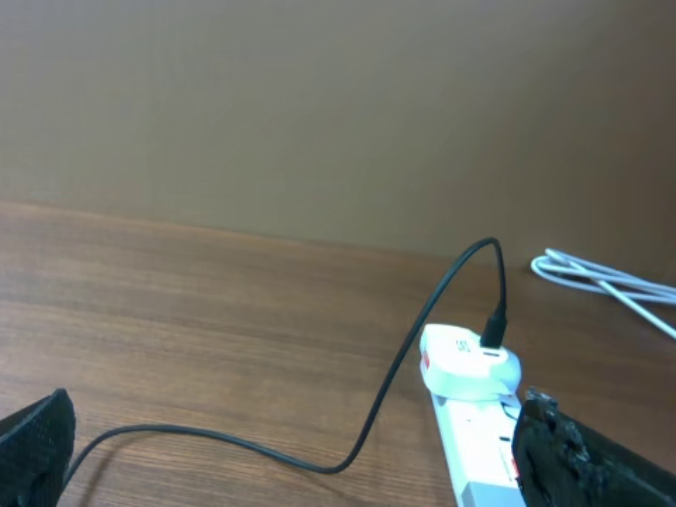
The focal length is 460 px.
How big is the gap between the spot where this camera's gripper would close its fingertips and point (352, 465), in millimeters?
244

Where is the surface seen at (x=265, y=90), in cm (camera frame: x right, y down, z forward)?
(-9.0, -20.1, 55.5)

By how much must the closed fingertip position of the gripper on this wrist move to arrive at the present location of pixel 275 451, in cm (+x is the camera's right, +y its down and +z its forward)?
(-3.4, 10.0, 21.3)

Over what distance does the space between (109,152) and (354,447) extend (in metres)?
0.491

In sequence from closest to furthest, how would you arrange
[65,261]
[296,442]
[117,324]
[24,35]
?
[296,442] < [117,324] < [65,261] < [24,35]

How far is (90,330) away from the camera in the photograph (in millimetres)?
389

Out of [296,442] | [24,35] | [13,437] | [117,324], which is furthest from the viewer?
[24,35]

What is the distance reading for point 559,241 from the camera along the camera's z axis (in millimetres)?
658

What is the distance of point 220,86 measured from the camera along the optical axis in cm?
55.2

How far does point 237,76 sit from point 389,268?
306mm

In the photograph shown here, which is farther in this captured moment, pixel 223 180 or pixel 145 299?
pixel 223 180

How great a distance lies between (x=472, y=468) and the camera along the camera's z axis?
0.975ft

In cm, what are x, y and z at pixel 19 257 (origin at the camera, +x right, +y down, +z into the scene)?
(-35.8, 0.4, 47.8)

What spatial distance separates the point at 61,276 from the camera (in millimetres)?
458

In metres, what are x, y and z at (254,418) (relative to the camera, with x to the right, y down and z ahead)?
(-0.062, 0.122, 0.331)

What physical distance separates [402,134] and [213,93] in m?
0.242

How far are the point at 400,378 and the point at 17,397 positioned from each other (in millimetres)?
300

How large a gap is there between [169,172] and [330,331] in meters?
0.322

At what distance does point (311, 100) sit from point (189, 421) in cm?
40.2

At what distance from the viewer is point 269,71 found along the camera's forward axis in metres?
0.546

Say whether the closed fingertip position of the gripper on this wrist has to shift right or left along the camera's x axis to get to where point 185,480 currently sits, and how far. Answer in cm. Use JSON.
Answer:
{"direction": "left", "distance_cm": 8.6}

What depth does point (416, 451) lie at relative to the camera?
0.332m

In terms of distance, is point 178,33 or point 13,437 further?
point 178,33

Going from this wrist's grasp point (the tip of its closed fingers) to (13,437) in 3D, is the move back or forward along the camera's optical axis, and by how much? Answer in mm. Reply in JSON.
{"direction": "back", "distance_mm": 25}

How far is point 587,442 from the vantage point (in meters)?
0.077

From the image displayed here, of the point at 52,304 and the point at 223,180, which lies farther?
the point at 223,180

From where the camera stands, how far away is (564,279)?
2.118 ft
